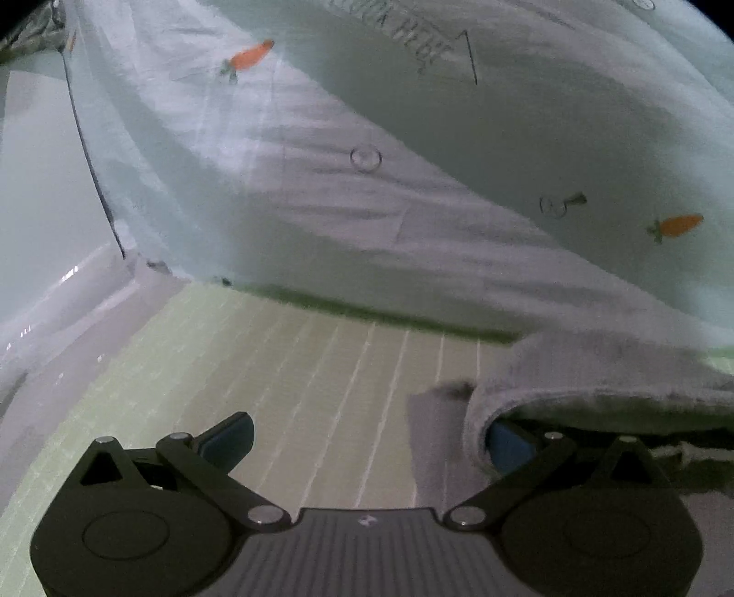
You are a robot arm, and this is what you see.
How far back from point (238,443) is point (271,108) along the optical axis?
[1] 7 cm
[2] 10 cm
[3] 15 cm
[3]
Find the distance between point (302,466) and the camera.
[1] 24 cm
[2] 8 cm
[3] 14 cm
[4] 5 cm
[1]
Point (302,466) from point (238,443), distance?
[1] 33 cm
[2] 14 cm
[3] 22 cm
[2]
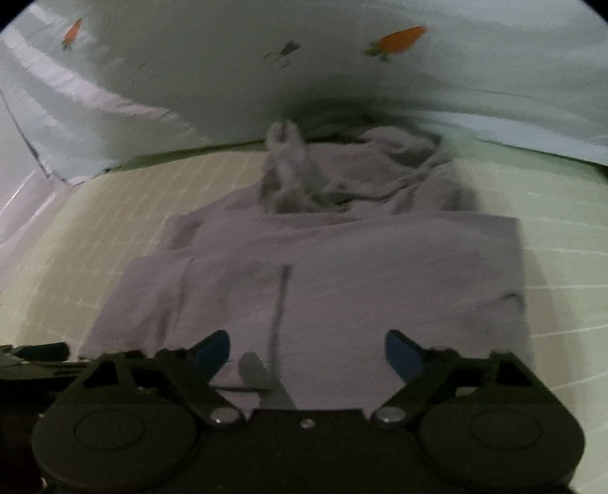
Find the distance between point (322,342) and the camera.
[1] 30 cm
[2] 53 cm
[3] 93 cm
[4] 17 cm
[4]
Point (431,320) from point (445,250), distance?
[1] 2 cm
[2] 3 cm
[3] 10 cm
[4] 6 cm
[4]
